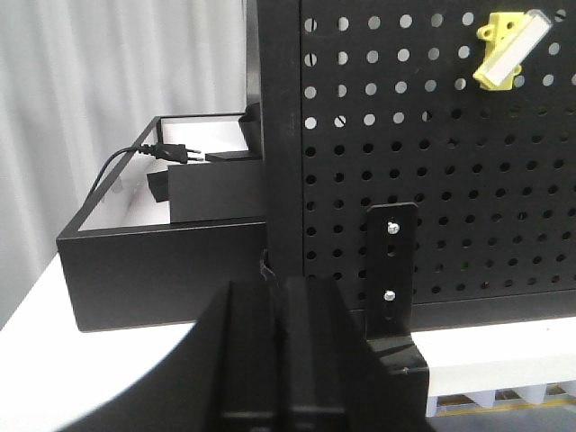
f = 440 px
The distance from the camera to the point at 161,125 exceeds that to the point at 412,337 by thirty-five centimetres.
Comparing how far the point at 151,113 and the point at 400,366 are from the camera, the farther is the point at 151,113.
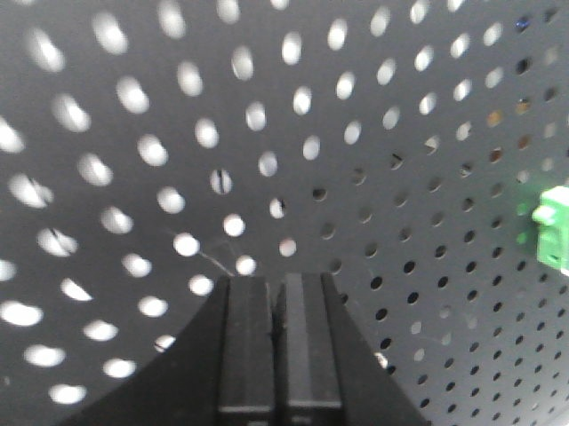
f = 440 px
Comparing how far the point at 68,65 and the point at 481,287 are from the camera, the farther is the point at 481,287.
